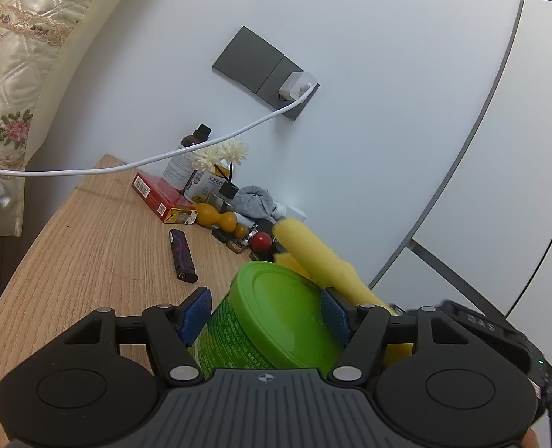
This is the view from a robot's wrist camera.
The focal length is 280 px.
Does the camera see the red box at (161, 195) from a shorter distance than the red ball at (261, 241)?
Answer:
Yes.
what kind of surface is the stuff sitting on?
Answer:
A light wooden tabletop next to a pale wall.
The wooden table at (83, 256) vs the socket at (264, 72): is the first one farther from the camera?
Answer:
No.
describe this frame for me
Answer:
A black gripper is in front of a green container and a long yellow object, with assorted small items behind them and a white cable running across the view.
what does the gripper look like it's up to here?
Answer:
It seems to be handling or reaching for a green container with a long yellow object by it.
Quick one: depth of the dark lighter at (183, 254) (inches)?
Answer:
10.1
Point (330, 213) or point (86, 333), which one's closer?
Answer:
point (86, 333)
